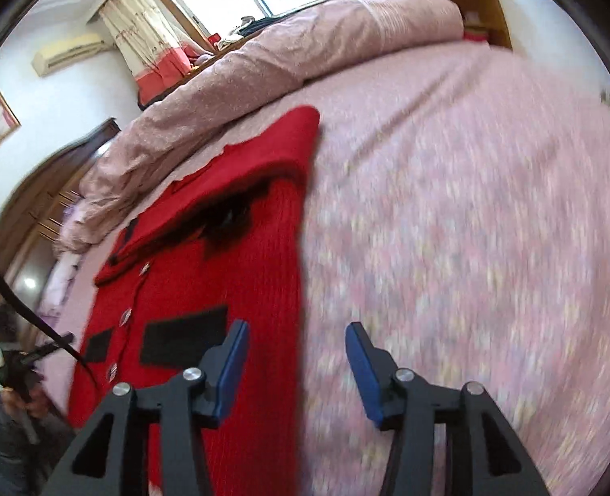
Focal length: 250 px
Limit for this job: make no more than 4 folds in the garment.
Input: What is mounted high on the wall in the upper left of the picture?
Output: A white air conditioner
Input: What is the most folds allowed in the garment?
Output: 4 folds
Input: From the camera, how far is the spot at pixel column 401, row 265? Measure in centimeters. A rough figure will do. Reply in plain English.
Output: The distance from the camera to the spot at pixel column 401, row 265 comes out to 13 centimeters.
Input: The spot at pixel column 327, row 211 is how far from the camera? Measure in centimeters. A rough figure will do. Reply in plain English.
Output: The spot at pixel column 327, row 211 appears at a camera distance of 18 centimeters.
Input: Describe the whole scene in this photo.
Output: A red knitted garment with dark patches and buttons lies on a bed with a pale pink patterned cover. A rolled-up length of similar fabric runs along the far side, with a curtain and a window behind it. Two black gripper fingers with blue tips reach in from the bottom, and part of another robot arm shows at the left edge.
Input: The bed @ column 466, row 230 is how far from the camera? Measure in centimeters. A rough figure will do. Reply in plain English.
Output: The distance from the camera to the bed @ column 466, row 230 is 12 centimeters.
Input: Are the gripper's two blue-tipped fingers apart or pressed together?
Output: Apart
